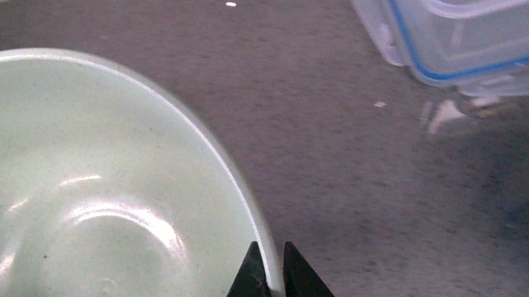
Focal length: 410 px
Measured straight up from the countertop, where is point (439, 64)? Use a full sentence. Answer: Measured up from the countertop, point (439, 64) is at 1.7 cm.
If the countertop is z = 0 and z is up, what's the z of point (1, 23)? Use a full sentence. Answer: Relative to the countertop, the height of point (1, 23) is 0.0 cm.
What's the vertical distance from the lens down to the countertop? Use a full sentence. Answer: The camera is 25.8 cm above the countertop.
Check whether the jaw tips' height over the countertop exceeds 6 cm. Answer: yes
